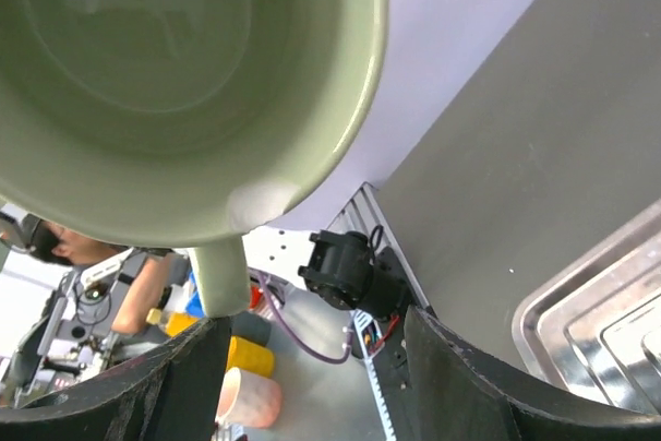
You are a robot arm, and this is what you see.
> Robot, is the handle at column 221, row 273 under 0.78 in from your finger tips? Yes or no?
no
